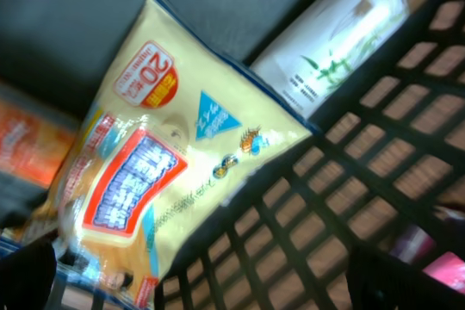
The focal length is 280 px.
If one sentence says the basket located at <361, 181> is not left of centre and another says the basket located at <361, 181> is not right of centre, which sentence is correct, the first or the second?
the first
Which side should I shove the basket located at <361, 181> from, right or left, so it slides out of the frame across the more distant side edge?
right
